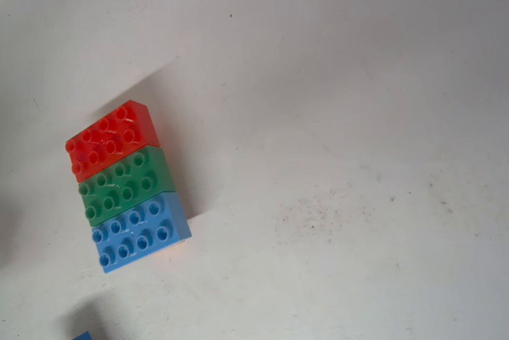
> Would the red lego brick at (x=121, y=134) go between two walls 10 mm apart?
No
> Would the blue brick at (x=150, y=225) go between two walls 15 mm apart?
No
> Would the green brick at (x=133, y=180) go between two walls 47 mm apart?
Yes
